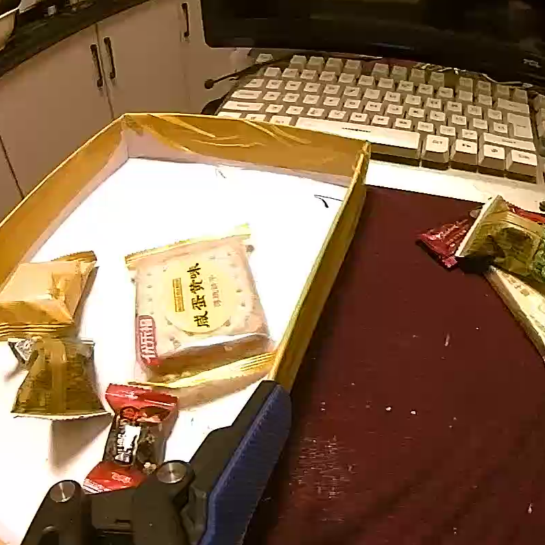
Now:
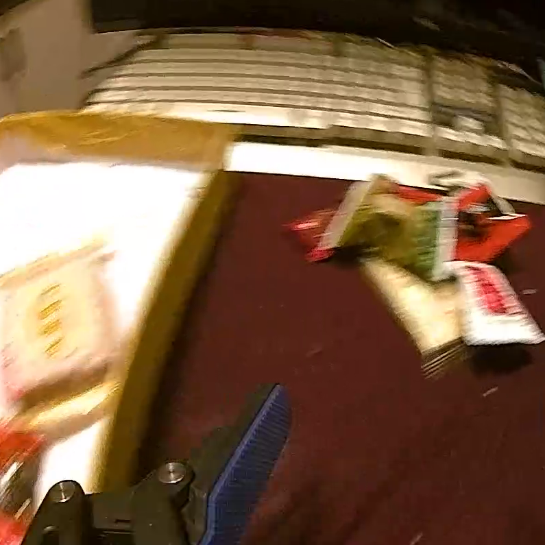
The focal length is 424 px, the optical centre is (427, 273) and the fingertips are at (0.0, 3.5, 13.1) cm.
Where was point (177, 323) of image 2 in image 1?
[320, 313]
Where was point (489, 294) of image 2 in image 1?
out of view
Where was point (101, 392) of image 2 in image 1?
[245, 366]
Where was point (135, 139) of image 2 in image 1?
[268, 147]
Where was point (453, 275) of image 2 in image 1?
out of view
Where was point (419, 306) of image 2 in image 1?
[537, 311]
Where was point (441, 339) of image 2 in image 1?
out of view
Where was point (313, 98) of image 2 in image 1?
[432, 124]
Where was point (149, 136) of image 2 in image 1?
[283, 145]
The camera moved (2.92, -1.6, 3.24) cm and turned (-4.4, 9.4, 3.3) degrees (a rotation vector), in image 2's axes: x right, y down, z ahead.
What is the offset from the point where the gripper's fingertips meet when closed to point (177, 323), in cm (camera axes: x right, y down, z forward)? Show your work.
In image 1: (320, 313)
Lens distortion: too large to triangulate
Depth ≈ 18.3 cm
Right of the camera ≈ -12.4 cm
Down from the camera ≈ 2.5 cm
From the fingertips = (right, down, depth) - fingertips = (-12.4, 2.5, 18.3) - (0.0, 3.5, 13.1) = (-12.4, -1.0, 5.2) cm
Would closing now pinch that exact spot? no
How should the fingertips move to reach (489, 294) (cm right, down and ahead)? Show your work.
In image 1: out of view, so can't triangulate
Depth ≈ 21.7 cm
Right of the camera = (x - centre x) · depth / focal length = (489 - 427) · 21.7 / 424 = 3.2 cm
Down from the camera = (y - centre y) · depth / focal length = (294 - 273) · 21.7 / 424 = 1.1 cm
From the fingertips = (right, down, depth) - fingertips = (3.2, 1.1, 21.7) - (0.0, 3.5, 13.1) = (3.2, -2.4, 8.6) cm
Would closing now pinch that exact spot? no
